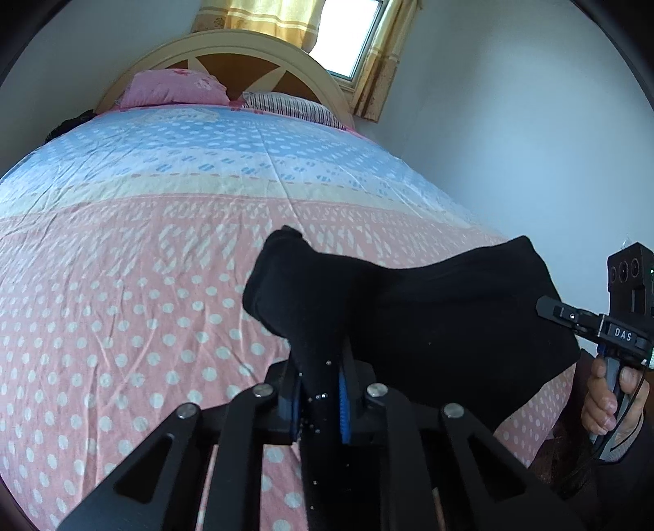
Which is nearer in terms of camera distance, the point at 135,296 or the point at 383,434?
the point at 383,434

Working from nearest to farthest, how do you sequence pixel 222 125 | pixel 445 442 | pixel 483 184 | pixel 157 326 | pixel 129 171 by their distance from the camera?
pixel 445 442 → pixel 157 326 → pixel 129 171 → pixel 222 125 → pixel 483 184

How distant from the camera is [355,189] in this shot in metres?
0.471

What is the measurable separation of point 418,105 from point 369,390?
2417mm

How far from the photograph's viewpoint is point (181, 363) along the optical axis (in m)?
0.137

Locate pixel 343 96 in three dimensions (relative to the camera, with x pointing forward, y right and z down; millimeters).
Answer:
(1466, 179, -1336)

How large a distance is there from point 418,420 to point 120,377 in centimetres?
16.4

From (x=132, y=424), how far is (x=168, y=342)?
64mm

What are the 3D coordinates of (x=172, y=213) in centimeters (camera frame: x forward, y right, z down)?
(24.8, -17.1, -7.7)

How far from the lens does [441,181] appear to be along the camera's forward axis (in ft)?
5.559

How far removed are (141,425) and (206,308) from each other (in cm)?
10.2

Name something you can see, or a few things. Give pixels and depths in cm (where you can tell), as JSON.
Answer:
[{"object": "dotted pink-and-blue bedspread", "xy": [143, 245], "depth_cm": 20.0}, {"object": "black pants", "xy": [429, 319]}]

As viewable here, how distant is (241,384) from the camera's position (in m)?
0.142

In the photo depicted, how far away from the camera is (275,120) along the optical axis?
0.938 metres

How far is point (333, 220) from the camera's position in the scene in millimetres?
343

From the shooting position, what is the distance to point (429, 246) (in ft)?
1.219

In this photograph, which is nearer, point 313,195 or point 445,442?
point 445,442

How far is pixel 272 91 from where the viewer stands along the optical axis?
1.304 m
